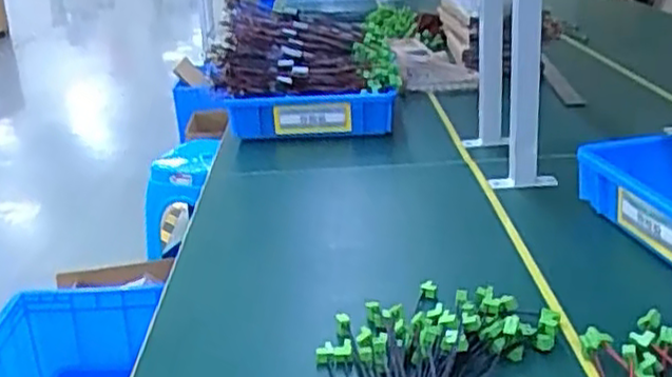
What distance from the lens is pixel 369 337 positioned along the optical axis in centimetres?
66.2

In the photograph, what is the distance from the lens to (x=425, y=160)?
3.477ft

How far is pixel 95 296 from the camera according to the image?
4.151 feet

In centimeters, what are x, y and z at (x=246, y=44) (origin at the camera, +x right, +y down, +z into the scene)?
(-14.5, -23.3, 122.1)

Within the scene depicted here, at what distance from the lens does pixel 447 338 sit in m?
0.647

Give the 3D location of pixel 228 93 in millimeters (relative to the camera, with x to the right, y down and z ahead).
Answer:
(-163, -145, 1146)

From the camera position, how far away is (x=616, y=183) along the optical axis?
848mm

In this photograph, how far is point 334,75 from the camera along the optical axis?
119.1 centimetres

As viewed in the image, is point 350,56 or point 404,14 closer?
point 350,56

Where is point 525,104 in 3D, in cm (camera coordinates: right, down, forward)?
(25.8, -11.4, 103.3)

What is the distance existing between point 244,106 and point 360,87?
0.178 metres

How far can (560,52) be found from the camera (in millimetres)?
1676

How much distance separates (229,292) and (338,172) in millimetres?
303

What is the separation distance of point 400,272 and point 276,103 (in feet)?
1.401

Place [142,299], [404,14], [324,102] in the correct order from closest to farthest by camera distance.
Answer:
[324,102] < [142,299] < [404,14]

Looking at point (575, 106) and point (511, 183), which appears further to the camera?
point (575, 106)

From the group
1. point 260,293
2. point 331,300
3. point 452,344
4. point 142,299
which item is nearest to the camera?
point 452,344

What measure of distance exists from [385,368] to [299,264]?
11.96 inches

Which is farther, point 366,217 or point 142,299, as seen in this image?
point 142,299

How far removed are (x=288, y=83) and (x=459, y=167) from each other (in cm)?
28.9

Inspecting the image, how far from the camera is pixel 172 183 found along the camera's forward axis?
1.724m

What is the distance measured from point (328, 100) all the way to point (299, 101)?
1.84 inches

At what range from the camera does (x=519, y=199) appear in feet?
3.356
